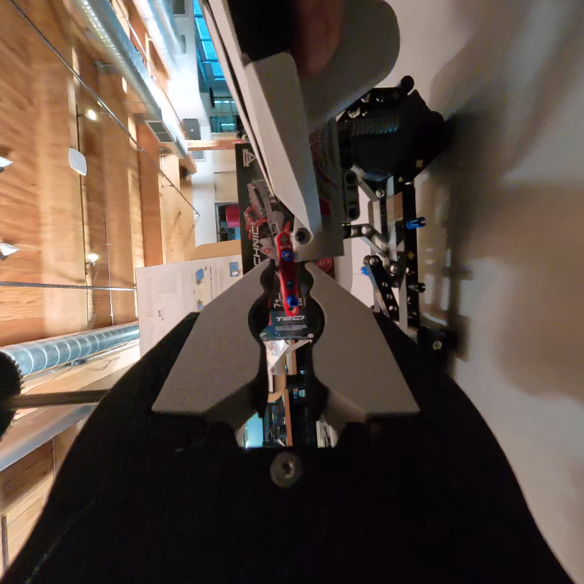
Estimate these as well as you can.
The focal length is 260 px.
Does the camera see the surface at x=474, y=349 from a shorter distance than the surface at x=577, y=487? Nope
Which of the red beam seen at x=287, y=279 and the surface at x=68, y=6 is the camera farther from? The surface at x=68, y=6
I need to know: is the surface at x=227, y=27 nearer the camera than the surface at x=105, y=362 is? Yep
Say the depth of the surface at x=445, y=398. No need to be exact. 68 millimeters
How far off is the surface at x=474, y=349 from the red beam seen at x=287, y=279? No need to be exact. 101 millimeters
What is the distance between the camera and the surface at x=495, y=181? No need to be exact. 114 millimeters
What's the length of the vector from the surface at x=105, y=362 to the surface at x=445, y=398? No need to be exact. 3845 millimeters
